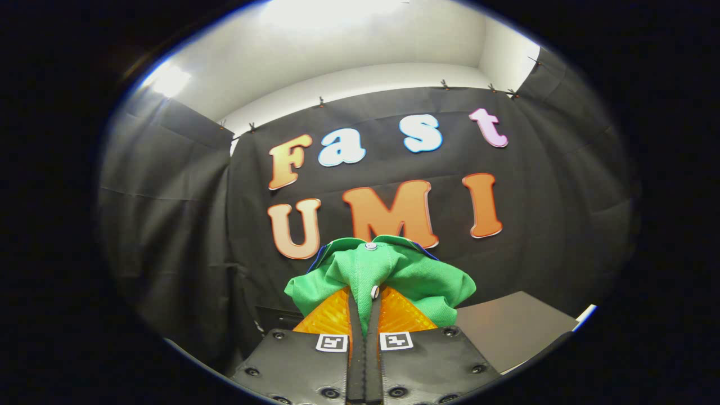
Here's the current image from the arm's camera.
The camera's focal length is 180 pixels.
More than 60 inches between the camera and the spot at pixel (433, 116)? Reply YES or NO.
NO
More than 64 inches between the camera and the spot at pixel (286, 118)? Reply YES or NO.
NO
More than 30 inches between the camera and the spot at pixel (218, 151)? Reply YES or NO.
YES
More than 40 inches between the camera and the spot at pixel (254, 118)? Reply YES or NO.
YES
